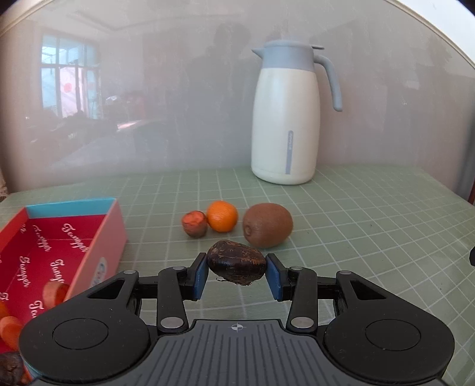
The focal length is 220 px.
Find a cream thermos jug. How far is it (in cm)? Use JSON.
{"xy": [286, 117], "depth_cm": 34.7}
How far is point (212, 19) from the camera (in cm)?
34.2
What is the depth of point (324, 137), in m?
0.491
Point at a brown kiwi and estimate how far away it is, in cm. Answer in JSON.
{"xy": [267, 223], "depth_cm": 23.1}
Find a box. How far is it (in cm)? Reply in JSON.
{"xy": [73, 243], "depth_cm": 23.8}
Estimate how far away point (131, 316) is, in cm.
5.9
